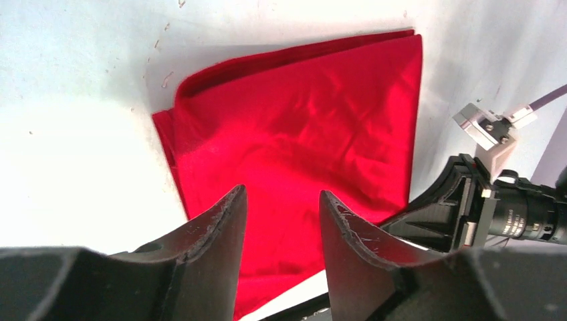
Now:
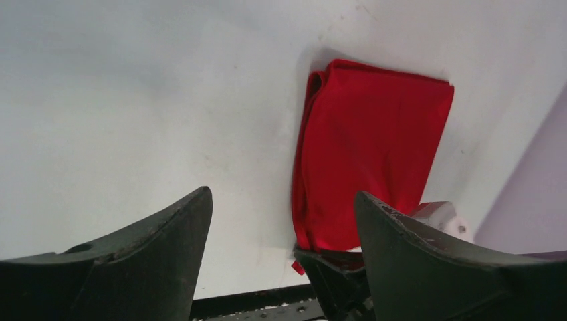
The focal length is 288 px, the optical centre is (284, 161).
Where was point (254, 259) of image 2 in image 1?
hidden
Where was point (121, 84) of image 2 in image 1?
out of view
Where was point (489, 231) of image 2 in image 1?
[545, 175]
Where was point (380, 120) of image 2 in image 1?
[313, 113]
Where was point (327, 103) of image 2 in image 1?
[208, 124]
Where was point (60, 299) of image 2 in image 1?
on the gripper
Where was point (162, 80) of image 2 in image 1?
out of view
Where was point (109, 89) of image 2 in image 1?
out of view
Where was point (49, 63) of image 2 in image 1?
out of view
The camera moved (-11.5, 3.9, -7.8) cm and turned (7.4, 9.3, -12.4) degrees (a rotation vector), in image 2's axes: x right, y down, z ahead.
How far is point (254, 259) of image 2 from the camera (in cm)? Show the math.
Same point in image 1: hidden, so can't triangulate
Estimated depth ≈ 30.2 cm
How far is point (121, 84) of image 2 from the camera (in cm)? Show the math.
Same point in image 1: out of view, so can't triangulate
Estimated depth ≈ 17.0 cm
